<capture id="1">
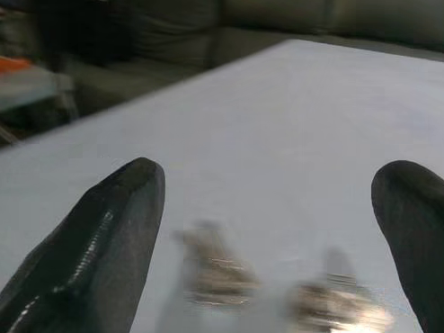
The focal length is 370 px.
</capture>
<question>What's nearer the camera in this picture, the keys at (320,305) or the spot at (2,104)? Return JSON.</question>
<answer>{"answer": "keys at (320,305)"}</answer>
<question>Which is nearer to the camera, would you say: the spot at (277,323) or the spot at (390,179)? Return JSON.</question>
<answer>{"answer": "spot at (390,179)"}</answer>
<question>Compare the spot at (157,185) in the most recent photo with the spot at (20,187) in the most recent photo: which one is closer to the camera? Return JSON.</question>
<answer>{"answer": "spot at (157,185) in the most recent photo"}</answer>
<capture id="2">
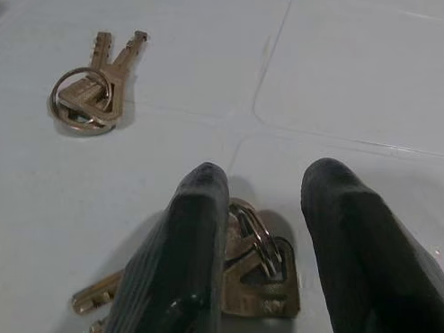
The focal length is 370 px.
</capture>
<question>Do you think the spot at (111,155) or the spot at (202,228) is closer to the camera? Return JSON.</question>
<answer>{"answer": "spot at (202,228)"}</answer>
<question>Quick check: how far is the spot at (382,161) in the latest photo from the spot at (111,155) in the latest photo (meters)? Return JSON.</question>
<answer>{"answer_m": 0.099}</answer>
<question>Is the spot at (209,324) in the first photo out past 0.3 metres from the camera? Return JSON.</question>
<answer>{"answer": false}</answer>
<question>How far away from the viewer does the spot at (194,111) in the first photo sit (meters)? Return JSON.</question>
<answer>{"answer_m": 0.379}</answer>
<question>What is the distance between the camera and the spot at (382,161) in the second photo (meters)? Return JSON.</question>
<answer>{"answer_m": 0.134}</answer>
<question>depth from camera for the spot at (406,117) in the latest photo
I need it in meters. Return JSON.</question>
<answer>{"answer_m": 0.148}</answer>
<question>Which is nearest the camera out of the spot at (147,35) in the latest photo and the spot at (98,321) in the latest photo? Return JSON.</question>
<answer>{"answer": "spot at (98,321) in the latest photo"}</answer>
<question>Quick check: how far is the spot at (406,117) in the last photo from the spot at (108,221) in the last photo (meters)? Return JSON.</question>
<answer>{"answer_m": 0.123}</answer>
